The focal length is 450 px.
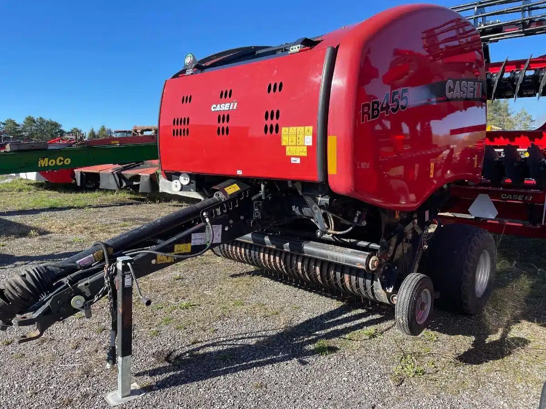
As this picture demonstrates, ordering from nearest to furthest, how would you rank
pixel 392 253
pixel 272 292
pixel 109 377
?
pixel 109 377, pixel 392 253, pixel 272 292

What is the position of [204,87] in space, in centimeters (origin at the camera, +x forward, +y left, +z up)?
(388, 59, 100)

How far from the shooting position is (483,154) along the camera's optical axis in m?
4.11

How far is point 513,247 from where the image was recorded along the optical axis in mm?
6707

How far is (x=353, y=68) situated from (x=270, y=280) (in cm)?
277

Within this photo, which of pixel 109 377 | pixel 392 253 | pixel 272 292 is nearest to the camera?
pixel 109 377

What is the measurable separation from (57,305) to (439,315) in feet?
10.2

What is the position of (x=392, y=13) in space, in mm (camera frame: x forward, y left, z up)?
(3037, -802, 1281)

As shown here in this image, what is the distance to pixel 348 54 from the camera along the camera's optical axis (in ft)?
9.25

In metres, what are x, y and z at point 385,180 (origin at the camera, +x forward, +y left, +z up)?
(3.01, -0.75, 0.16)

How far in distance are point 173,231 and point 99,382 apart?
1118 mm

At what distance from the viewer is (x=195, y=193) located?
4.95m

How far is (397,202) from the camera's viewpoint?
3.15m

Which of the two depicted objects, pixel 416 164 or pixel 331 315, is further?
pixel 331 315

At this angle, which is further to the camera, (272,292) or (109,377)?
(272,292)

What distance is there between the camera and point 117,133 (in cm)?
1566

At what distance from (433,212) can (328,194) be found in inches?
50.9

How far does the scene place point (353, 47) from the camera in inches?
111

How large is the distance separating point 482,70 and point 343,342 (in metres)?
2.60

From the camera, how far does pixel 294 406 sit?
8.83 ft

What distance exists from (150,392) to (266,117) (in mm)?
1996

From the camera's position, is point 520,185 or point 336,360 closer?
point 336,360

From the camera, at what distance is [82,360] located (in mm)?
3148
